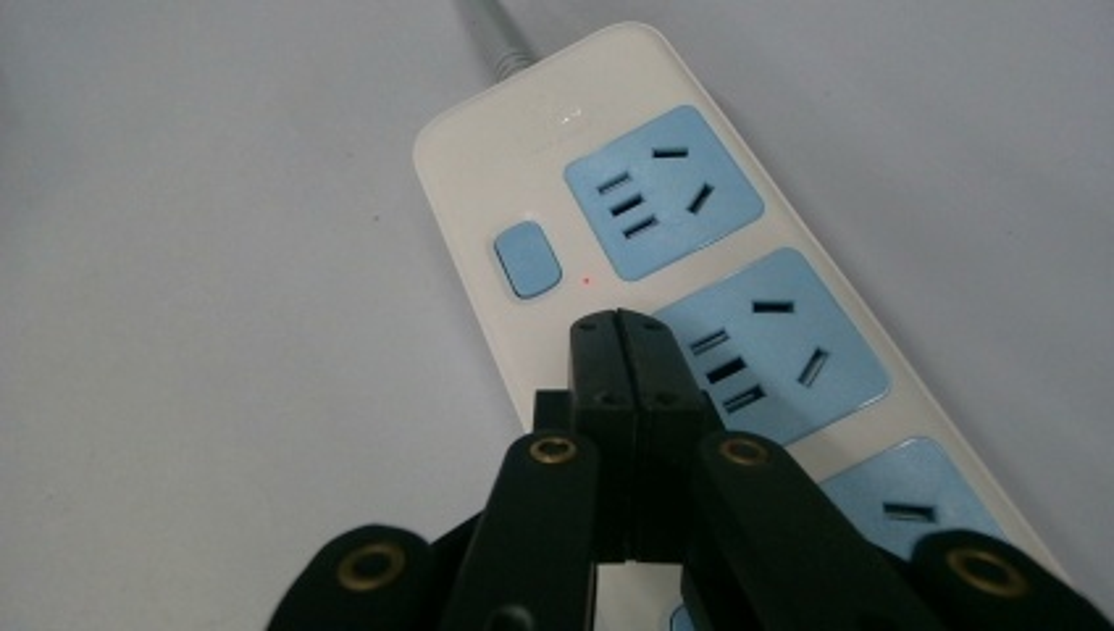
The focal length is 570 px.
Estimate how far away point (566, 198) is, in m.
0.13
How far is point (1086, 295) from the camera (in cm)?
12.6
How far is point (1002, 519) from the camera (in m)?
0.09
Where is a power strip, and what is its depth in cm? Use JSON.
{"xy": [608, 203], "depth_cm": 12.7}
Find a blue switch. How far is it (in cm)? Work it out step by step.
Position in the image: (532, 269)
Edge pixels: (506, 270), (551, 248)
Size in pixels = √((551 − 506)² + (270 − 248)²) = 50 px
Real size ≈ 1.1 cm
Depth = focal length × real size / size in pixels = 570 × 1.1 / 50 = 12.5 cm
